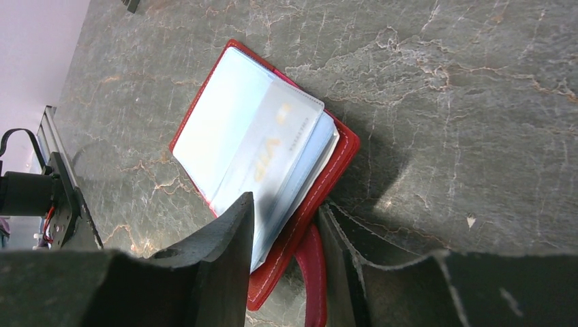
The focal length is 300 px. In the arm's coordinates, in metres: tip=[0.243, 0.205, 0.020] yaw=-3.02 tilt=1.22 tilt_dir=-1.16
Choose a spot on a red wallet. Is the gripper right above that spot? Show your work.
Red wallet: at (298, 242)
Going straight down, the gripper lands at: (284, 197)
Gap right in the picture ~ 0.010 m
Gap up in the picture ~ -0.021 m
Picture right, in the arm's axes = (cos(yaw), sin(yaw)) = (cos(-3.02), sin(-3.02)) = (-0.993, -0.121)
Picture up, in the arm's axes = (-sin(yaw), cos(yaw)) = (0.121, -0.993)
Move = gap right * picture right + gap up * picture up = 0.010 * (-0.993, -0.121) + (-0.021) * (0.121, -0.993) = (-0.012, 0.020) m
Goal = tip + move = (0.243, 0.205) + (-0.012, 0.020) = (0.231, 0.225) m
Distance to move = sqrt((-0.012)**2 + 0.020**2) = 0.023 m
Lined up (within 0.02 m)? 0.023 >= 0.02, so no
